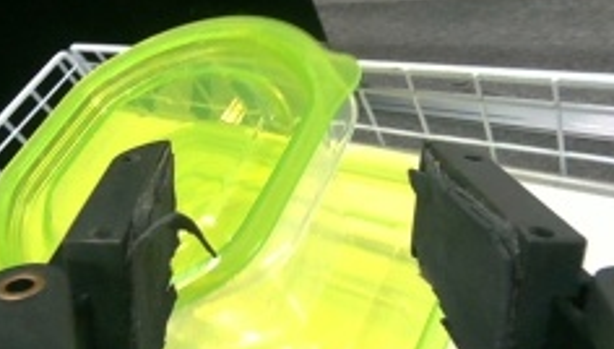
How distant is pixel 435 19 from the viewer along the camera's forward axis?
1.63 metres

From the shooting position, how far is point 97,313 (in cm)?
7.2

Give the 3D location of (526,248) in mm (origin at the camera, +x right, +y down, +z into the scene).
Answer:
(28, 9, 75)

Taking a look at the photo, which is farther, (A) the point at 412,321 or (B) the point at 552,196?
(B) the point at 552,196

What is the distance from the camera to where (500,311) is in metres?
0.08

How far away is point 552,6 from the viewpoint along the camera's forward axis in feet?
4.94

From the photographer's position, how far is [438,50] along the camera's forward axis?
1.55 metres

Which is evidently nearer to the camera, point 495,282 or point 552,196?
point 495,282

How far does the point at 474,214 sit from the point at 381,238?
0.10 meters

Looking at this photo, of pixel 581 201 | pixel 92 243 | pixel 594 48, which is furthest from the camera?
pixel 594 48

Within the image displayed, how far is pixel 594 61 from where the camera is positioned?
4.434 ft

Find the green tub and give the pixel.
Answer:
[219, 233]

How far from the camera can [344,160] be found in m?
0.20

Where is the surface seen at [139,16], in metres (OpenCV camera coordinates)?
(-0.412, -0.386, 1.339)

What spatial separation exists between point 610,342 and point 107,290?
2.35 inches

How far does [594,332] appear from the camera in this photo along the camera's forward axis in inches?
2.80

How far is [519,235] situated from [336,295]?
0.10 meters

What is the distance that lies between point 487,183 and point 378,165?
0.351 ft
